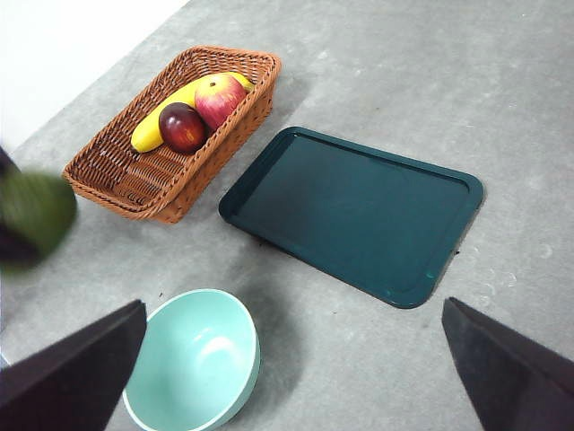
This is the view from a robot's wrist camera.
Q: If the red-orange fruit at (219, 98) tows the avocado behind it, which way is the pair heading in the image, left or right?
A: right
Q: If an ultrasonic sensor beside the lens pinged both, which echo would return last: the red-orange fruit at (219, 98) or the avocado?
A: the red-orange fruit
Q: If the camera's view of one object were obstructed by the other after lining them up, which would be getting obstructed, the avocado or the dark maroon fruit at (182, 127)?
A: the dark maroon fruit
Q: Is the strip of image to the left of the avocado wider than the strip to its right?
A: no
